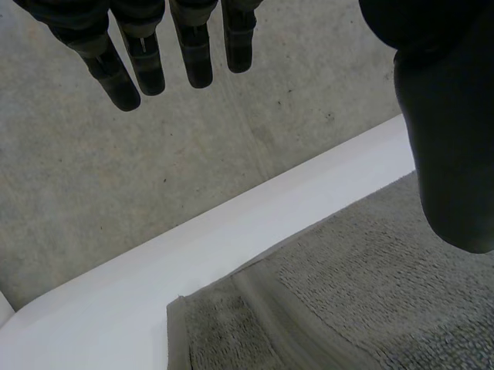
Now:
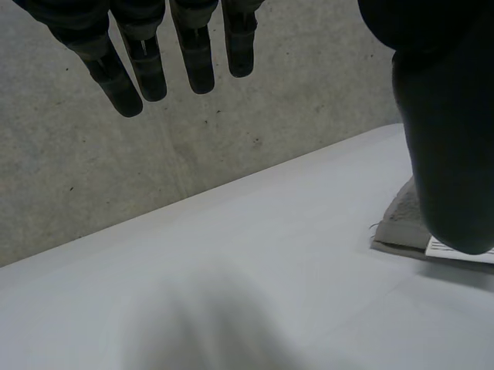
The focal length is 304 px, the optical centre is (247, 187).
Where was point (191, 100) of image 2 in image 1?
[262, 83]
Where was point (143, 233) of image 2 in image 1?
[241, 213]
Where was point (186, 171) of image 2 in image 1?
[265, 153]
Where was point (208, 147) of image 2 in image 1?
[283, 128]
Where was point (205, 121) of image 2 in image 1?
[278, 102]
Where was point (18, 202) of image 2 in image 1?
[122, 197]
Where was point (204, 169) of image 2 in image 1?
[281, 150]
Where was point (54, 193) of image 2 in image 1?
[151, 186]
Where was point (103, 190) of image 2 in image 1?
[193, 179]
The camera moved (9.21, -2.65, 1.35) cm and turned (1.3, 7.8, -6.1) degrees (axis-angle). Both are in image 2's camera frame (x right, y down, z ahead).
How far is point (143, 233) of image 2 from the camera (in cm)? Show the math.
Match in image 1: (241, 213)
Lens distortion: small
Without the rotation = (241, 213) rotated by (-1.3, -7.8, 6.1) degrees = (196, 217)
Shift in x = 196 − 143 = 53 px
Pixels from centre = 196 − 247 = -51 px
Depth = (focal length × move right − pixels from centre × move ahead) / shift = (304 × 9.21 − (-51) × 1.35) / 53 = (2799.84 − (-68.85)) / 53 = 2868.69 / 53 = 54.1 cm
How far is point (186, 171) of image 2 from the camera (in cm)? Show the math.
Match in image 1: (265, 153)
Lens distortion: small
Without the rotation = (265, 153) rotated by (-1.3, -7.8, 6.1) degrees = (227, 160)
Shift in x = 227 − 186 = 41 px
Pixels from centre = 227 − 247 = -20 px
Depth = (focal length × move right − pixels from centre × move ahead) / shift = (304 × 9.21 − (-20) × 1.35) / 41 = (2799.84 − (-27)) / 41 = 2826.84 / 41 = 68.9 cm
